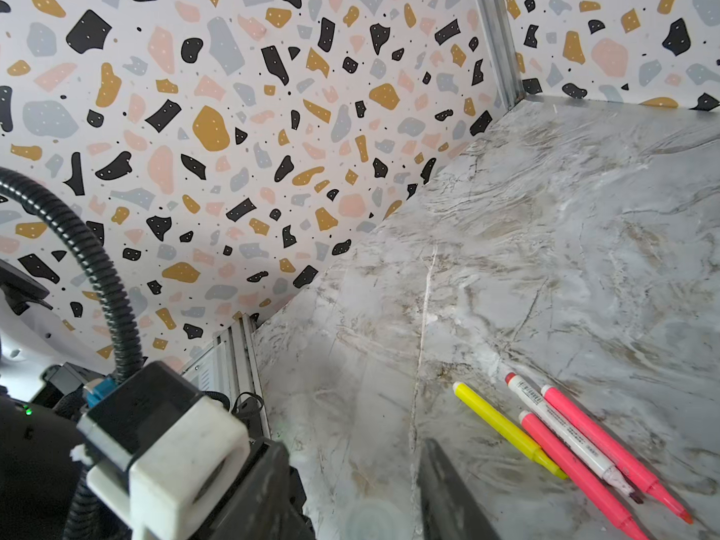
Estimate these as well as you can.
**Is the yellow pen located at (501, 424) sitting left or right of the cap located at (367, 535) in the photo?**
right

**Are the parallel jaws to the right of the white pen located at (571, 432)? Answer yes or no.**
no

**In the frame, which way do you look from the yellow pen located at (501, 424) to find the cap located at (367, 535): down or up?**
down

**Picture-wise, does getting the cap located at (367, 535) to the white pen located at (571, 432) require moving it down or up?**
up

